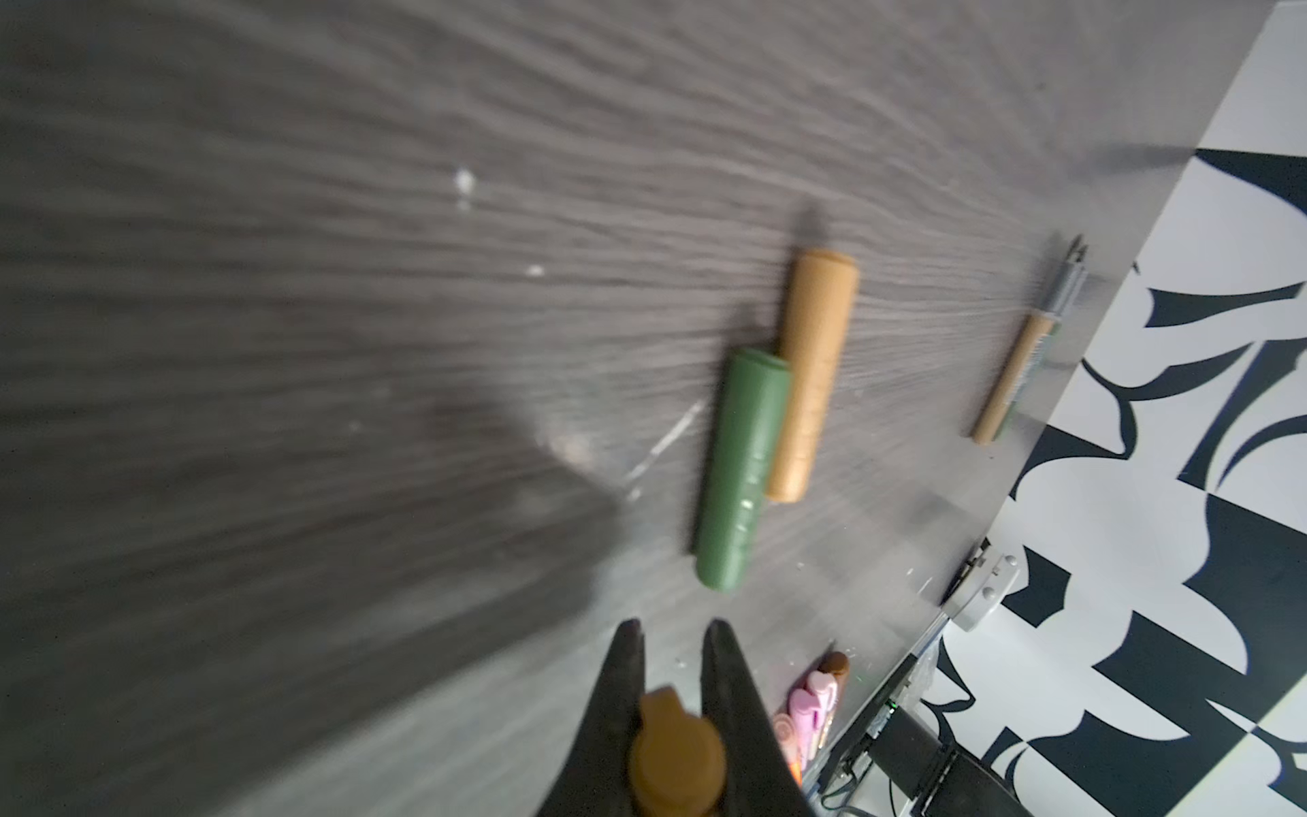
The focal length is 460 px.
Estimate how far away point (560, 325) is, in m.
0.067
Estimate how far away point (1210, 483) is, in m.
0.526
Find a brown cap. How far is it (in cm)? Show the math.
Location: (676, 749)
Opposite edges: (630, 751), (725, 751)
Size in the image = 725 - 630 = 95 px
Real size ≈ 1.3 cm
Distance from the camera = focal length · real size / size in the image = 460 · 1.3 / 95 = 6.3 cm
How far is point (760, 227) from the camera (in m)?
0.086
